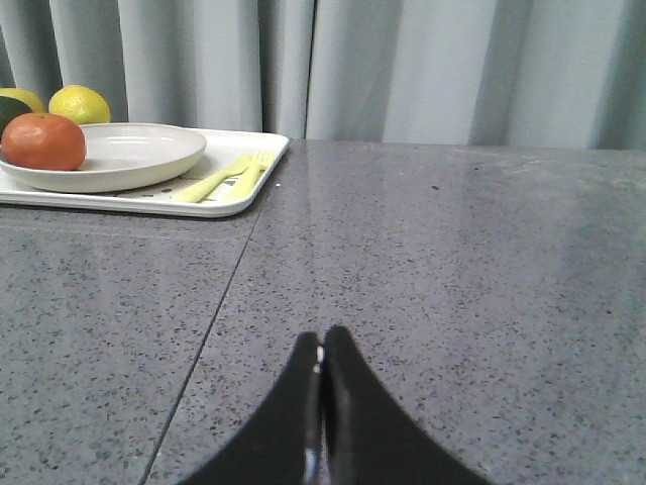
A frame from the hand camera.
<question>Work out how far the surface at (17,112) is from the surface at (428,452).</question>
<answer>about 0.618m</answer>
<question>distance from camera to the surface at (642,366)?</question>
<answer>about 0.264m</answer>
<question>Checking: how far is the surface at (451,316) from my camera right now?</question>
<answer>about 0.301m</answer>
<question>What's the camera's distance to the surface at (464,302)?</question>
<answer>about 0.316m</answer>
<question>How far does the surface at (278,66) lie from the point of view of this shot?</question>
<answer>about 0.684m</answer>
